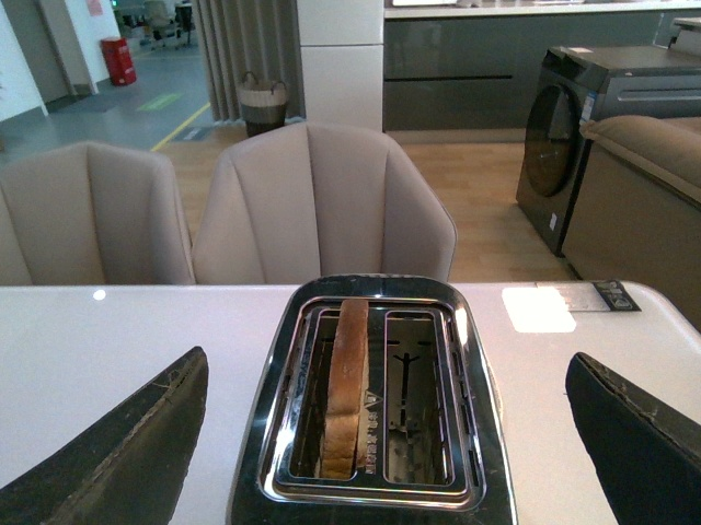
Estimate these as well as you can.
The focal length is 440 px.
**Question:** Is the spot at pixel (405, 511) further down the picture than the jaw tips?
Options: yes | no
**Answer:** yes

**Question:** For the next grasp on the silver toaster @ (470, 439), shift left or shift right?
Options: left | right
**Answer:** right

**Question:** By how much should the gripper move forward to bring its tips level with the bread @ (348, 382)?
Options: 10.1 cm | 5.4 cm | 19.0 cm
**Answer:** 10.1 cm

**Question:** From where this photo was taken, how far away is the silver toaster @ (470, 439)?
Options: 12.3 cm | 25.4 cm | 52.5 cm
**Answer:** 25.4 cm

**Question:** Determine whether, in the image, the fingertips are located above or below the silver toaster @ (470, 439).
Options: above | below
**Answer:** above

